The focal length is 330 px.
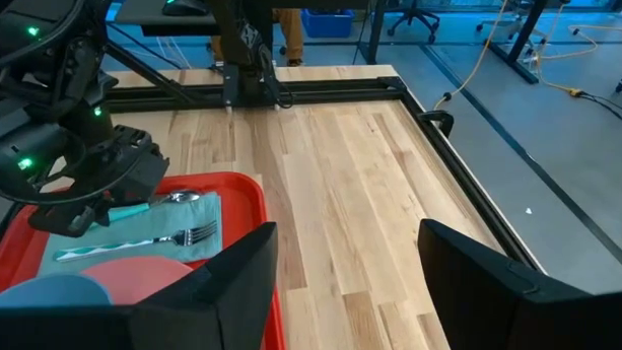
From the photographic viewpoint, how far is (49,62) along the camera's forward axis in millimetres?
302

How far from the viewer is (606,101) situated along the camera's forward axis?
2.57 m

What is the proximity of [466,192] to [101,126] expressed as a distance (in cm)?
57.1

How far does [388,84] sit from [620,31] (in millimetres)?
4456

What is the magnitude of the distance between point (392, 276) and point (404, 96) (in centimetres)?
48.7

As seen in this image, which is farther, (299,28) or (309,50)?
(309,50)

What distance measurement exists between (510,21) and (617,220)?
2.44m

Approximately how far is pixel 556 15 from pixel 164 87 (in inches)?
166.51

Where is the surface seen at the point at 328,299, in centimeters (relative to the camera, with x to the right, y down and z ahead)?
(2.3, 16.7, 44.0)

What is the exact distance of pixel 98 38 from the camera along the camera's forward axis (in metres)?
0.33

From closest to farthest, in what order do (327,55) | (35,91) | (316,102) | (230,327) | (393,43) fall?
(230,327), (35,91), (316,102), (327,55), (393,43)

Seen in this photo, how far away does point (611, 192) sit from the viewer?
73.26 inches

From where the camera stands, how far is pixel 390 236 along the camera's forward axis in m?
0.52

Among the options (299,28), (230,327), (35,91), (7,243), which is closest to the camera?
(230,327)

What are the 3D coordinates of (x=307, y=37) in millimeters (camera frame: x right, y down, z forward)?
(-26, -1296, 3093)

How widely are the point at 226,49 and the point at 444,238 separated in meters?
0.65

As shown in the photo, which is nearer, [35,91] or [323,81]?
[35,91]

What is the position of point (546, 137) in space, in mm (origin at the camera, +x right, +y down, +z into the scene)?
(1617, -258, 2212)

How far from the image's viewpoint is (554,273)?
4.793 ft

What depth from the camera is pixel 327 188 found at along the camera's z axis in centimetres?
58.6

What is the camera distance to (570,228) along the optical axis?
165.5 centimetres

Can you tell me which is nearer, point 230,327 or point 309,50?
point 230,327

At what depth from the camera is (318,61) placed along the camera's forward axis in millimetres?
2735
